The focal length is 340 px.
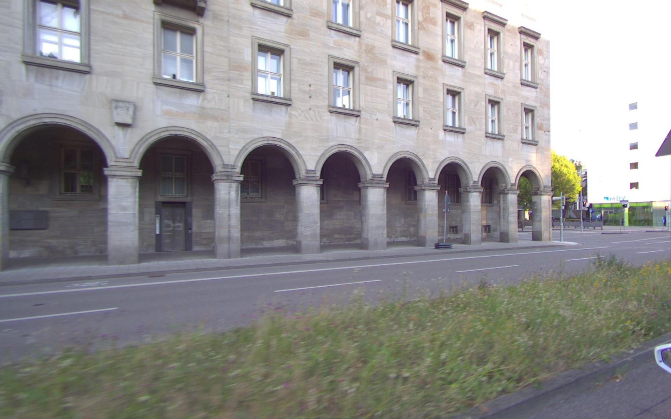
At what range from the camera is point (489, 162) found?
21.8 m

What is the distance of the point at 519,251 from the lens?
52.5ft

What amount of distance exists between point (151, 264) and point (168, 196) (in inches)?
210

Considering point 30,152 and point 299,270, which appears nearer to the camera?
point 299,270

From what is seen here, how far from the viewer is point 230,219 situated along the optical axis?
14.0 metres

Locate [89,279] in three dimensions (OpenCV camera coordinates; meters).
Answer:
(-6.82, 1.79, 9.44)

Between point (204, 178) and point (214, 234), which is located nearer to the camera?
point (214, 234)

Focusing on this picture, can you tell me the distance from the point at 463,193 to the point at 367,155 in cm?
750

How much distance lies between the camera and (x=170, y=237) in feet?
54.5

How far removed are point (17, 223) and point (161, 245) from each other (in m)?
5.20

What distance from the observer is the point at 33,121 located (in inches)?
435

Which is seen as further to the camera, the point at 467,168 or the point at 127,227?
the point at 467,168

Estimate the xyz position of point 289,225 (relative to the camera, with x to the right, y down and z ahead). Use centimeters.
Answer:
(-265, 73, 1889)

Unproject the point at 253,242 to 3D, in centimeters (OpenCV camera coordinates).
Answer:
(-439, 154, 1788)

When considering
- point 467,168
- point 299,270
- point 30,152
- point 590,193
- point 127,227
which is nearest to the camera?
point 299,270

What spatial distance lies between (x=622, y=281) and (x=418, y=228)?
13036mm

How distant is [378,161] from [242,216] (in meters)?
7.45

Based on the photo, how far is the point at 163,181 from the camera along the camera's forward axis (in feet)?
53.1

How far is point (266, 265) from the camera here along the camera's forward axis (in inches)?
475

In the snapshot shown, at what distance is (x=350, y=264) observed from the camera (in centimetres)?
1216

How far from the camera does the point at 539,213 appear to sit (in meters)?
24.3

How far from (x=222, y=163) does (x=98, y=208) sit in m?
5.93

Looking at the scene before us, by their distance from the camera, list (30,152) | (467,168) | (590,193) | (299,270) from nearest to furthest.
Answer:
(299,270) → (30,152) → (467,168) → (590,193)
